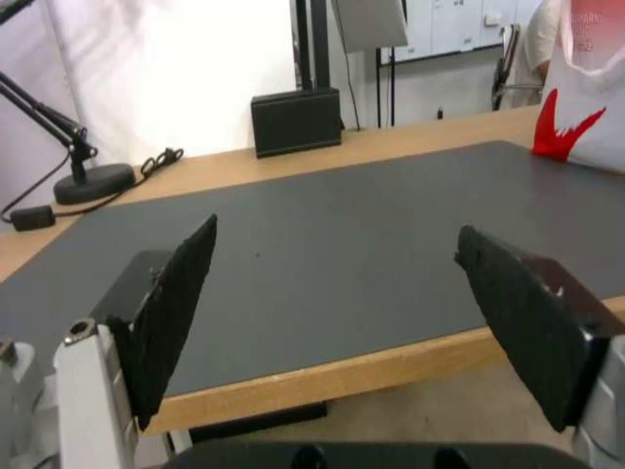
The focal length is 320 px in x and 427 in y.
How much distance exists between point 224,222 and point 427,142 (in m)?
0.458

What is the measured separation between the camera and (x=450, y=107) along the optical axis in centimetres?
302.8

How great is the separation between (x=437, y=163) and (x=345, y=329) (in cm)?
38.6

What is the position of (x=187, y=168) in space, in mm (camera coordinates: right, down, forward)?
(-289, -116, 731)

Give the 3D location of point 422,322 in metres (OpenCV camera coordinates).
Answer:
(0.091, 0.054, 0.261)

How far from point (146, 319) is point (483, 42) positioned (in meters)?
3.362

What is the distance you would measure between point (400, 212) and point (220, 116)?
559 mm

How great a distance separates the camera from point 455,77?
9.674 ft

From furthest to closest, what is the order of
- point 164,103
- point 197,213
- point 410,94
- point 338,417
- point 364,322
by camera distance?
point 410,94 → point 338,417 → point 164,103 → point 197,213 → point 364,322

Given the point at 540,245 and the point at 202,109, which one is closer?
the point at 540,245

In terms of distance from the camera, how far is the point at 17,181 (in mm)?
784

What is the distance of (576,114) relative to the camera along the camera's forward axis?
1.417 feet

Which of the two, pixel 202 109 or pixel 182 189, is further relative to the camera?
pixel 202 109

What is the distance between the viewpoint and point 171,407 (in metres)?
0.237

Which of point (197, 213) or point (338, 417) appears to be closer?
point (197, 213)

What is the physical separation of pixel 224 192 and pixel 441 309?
0.407 metres

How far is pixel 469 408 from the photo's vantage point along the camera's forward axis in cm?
111.6

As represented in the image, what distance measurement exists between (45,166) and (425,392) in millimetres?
1293

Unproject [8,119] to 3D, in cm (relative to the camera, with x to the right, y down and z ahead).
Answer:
(-72.2, -20.5, 74.2)

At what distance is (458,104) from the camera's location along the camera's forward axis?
3027 mm

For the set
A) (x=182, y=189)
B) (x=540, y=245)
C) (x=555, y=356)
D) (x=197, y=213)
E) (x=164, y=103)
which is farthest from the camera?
(x=164, y=103)

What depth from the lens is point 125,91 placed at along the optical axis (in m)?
0.766

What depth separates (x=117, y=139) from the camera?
2.596ft
